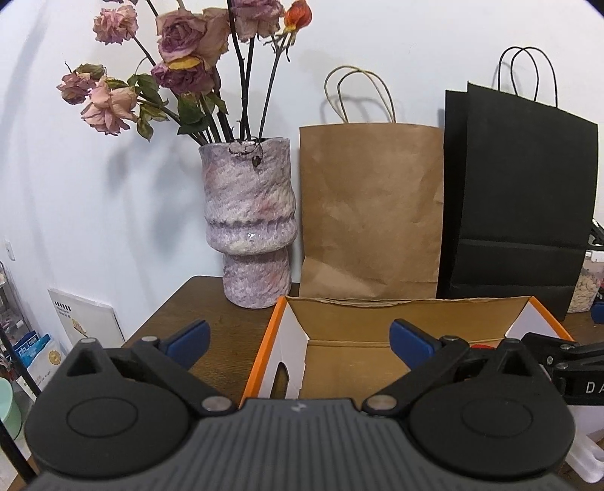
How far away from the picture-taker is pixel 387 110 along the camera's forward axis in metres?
0.37

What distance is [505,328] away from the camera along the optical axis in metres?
0.29

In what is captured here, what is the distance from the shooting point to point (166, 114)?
30.1 centimetres

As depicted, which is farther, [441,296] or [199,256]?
[199,256]

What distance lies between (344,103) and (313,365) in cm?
36.3

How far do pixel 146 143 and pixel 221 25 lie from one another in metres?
0.34

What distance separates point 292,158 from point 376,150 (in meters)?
0.14

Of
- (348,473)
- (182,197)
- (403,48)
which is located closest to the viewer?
(348,473)

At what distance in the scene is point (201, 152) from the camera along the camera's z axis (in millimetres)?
337

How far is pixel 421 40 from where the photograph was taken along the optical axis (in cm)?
31.0

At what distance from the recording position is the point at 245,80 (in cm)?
26.3

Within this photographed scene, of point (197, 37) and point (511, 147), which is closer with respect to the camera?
point (197, 37)

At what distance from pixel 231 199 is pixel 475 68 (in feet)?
1.39

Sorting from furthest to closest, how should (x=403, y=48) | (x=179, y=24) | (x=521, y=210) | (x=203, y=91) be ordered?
(x=403, y=48), (x=521, y=210), (x=203, y=91), (x=179, y=24)

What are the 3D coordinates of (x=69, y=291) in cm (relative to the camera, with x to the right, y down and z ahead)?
(-77.1, 13.2, 70.1)

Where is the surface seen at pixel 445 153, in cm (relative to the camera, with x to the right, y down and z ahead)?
(20.8, -14.1, 34.8)

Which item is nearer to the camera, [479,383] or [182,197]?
[479,383]

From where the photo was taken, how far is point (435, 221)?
348 millimetres

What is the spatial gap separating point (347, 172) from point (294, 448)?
36.0 centimetres

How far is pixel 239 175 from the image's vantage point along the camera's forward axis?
32.3cm

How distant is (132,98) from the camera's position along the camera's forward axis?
248 mm

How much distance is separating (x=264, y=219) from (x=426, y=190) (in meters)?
0.22

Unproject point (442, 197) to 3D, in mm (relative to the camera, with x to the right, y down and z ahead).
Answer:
(192, -73, 342)
